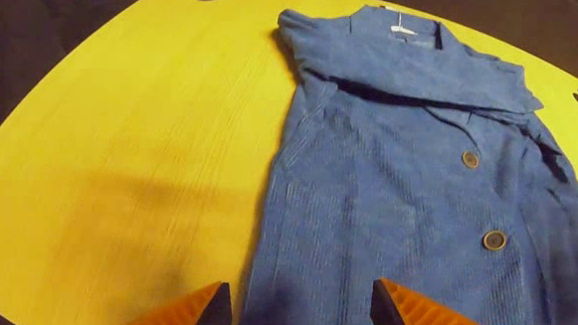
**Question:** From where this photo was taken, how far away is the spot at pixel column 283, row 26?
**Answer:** 422 mm.

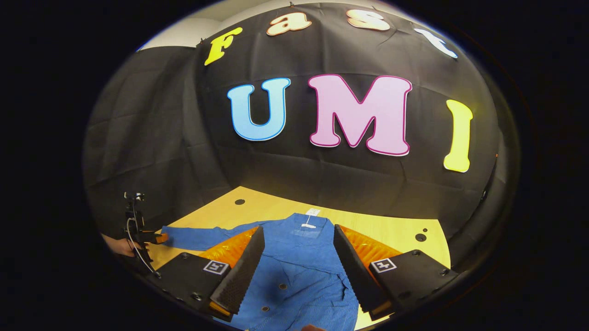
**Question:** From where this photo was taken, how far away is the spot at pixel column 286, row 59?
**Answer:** 451 mm.

